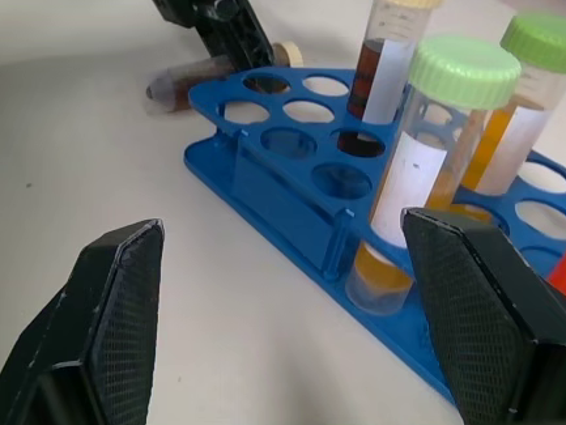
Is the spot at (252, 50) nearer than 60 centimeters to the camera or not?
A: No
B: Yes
B
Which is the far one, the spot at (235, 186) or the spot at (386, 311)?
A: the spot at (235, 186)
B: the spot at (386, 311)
A
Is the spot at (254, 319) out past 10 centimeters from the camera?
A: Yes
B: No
A
